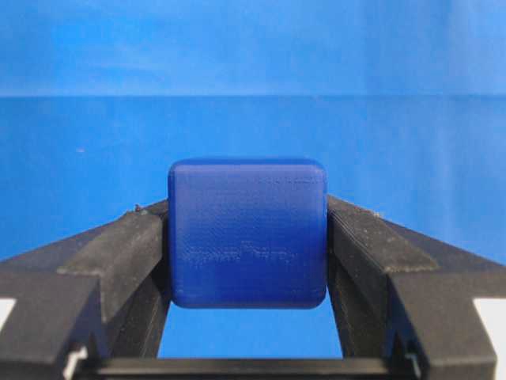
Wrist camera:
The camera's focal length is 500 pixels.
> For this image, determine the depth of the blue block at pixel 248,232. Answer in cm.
11.8
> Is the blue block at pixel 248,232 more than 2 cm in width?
yes
